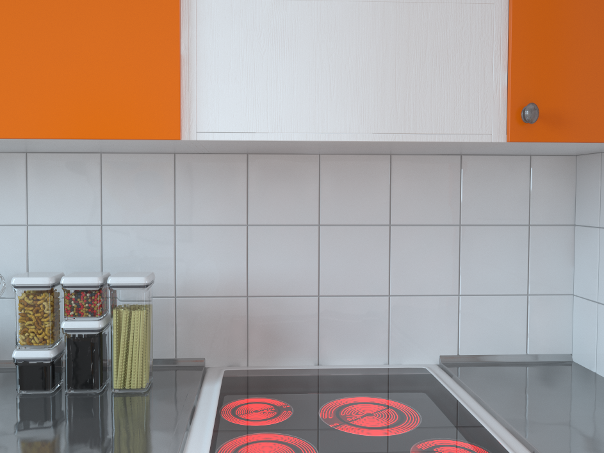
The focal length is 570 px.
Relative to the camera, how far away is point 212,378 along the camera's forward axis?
138 cm

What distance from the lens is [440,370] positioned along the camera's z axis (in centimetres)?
147

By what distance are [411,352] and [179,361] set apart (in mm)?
610

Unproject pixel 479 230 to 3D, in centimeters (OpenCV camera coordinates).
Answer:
(47, 1, 152)

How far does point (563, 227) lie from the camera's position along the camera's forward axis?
1538mm

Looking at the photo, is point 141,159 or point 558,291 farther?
point 558,291

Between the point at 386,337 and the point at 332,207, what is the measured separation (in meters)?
0.37

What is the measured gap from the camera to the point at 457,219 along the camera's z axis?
59.6 inches

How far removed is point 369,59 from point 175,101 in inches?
15.4

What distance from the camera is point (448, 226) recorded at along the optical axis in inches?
59.6

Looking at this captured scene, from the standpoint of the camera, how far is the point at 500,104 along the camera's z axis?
115 centimetres

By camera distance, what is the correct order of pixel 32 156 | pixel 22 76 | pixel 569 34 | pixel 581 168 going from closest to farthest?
pixel 22 76 → pixel 569 34 → pixel 32 156 → pixel 581 168

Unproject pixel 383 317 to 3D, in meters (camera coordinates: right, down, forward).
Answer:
(0.22, 0.24, 1.51)

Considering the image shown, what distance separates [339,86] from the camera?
1.12 meters

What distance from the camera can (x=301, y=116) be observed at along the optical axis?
3.67 ft

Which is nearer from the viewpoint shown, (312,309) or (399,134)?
(399,134)

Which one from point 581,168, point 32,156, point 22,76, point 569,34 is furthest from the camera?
point 581,168

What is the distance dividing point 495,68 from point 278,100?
0.44 meters

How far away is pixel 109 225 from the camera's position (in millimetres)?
1442

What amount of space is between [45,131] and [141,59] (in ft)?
0.75

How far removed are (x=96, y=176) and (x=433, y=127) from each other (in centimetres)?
84

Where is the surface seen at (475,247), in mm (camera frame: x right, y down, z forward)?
(459, 56, 1522)

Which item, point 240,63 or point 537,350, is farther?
point 537,350
